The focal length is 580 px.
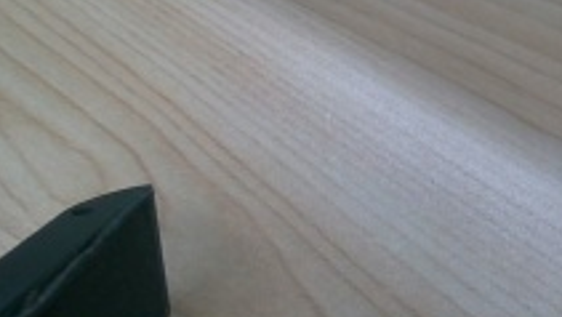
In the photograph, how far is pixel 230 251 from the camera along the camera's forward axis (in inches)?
4.68

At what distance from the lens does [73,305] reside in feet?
0.23

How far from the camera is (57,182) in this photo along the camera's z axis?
13.8 centimetres

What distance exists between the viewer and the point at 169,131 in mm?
147

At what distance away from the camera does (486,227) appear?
12.1cm

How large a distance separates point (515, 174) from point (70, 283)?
0.314 ft

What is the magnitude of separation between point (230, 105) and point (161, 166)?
0.02 metres

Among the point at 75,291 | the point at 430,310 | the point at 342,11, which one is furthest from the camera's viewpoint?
the point at 342,11

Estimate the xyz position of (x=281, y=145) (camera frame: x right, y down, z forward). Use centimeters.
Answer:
(0.1, -0.3, 14.0)

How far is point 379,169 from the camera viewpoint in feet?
0.44

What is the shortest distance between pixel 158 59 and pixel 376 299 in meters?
0.09

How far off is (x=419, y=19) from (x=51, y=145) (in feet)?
0.32

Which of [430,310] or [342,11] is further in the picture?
[342,11]

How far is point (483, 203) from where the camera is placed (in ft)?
0.41

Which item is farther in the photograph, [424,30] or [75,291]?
[424,30]

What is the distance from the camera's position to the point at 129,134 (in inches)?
5.84

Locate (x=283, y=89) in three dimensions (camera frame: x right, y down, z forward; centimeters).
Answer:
(0.1, -1.7, 14.8)

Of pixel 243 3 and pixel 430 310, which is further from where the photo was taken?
pixel 243 3

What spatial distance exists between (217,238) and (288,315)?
0.85 inches

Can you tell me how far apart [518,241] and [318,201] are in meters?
0.04

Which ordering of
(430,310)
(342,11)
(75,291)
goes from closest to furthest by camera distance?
(75,291)
(430,310)
(342,11)

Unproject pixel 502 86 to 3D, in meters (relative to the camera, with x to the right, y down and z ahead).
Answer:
(0.056, -0.018, 0.139)

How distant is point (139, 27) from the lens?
165 mm
